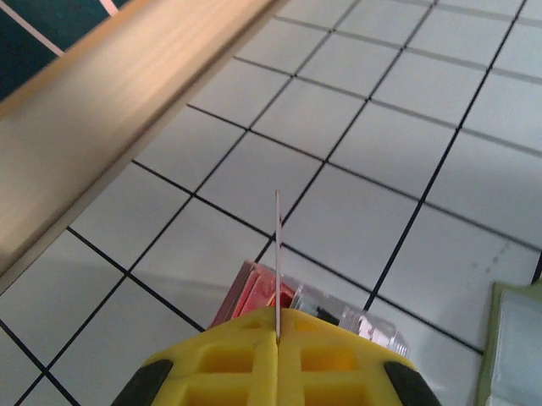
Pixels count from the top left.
Find the distance between the surface at (458, 105) and the camera. Roughly is fine. ~357 millimetres.
Find the distance between the surface at (155, 334) and the camera. Roughly is fine. ~282 millimetres.
Find the distance between the surface at (491, 244) and the camera. Roughly is fine. ~278 millimetres.
Find the distance between the surface at (132, 199) and the camera. Roughly is fine. ~359 millimetres.
Find the distance between the surface at (419, 295) and the camera. Roughly is fine. ~266 millimetres.
Find the distance between the surface at (369, 354) and the camera. Roughly is fine. ~67 millimetres.
